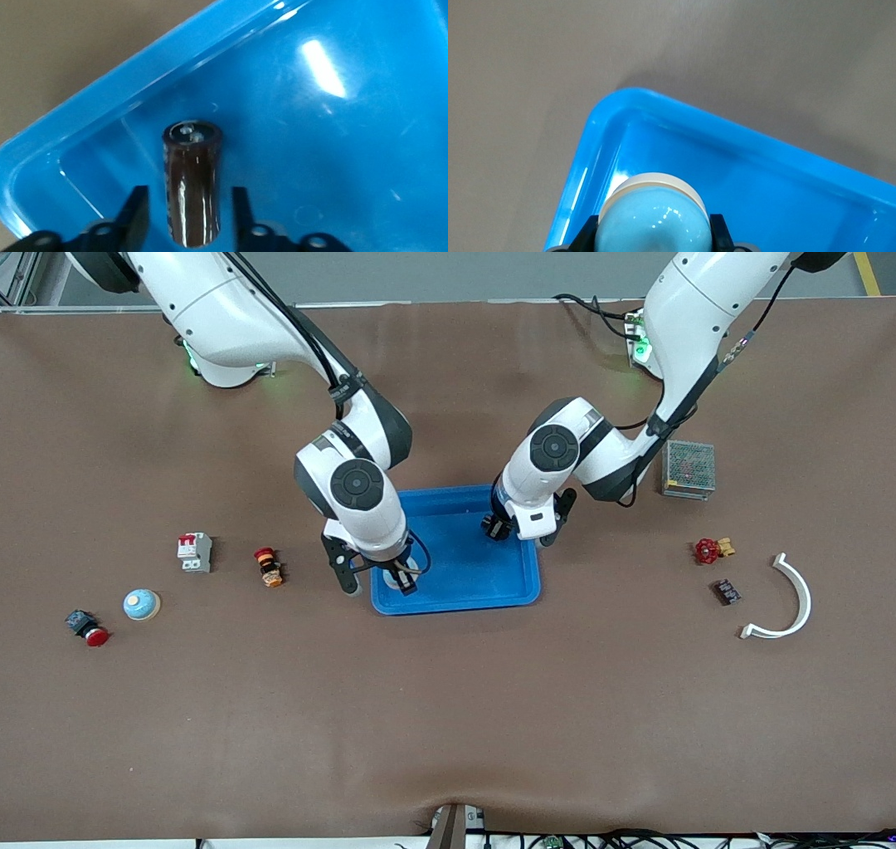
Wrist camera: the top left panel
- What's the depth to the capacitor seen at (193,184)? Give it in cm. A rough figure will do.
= 14
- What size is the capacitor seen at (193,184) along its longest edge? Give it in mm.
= 62
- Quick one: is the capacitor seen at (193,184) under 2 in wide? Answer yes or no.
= yes
